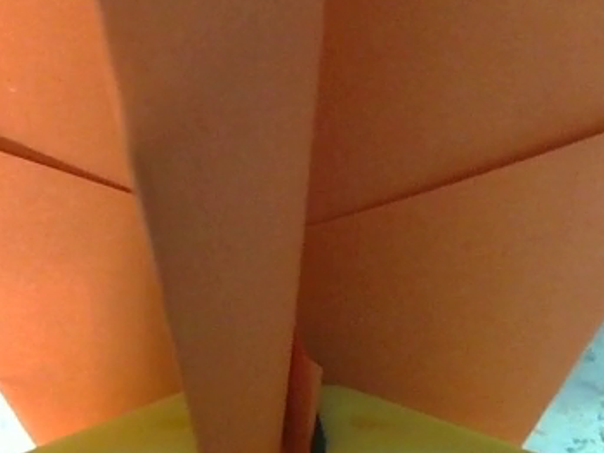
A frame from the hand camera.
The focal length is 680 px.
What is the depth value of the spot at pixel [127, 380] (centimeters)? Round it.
roughly 9 cm
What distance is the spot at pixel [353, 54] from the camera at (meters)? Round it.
roughly 0.07 m
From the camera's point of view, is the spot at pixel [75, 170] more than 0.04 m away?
yes
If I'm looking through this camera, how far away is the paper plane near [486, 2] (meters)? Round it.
roughly 0.07 m
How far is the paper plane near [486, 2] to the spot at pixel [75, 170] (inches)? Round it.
roughly 2 in
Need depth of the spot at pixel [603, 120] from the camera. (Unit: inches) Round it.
roughly 3 in
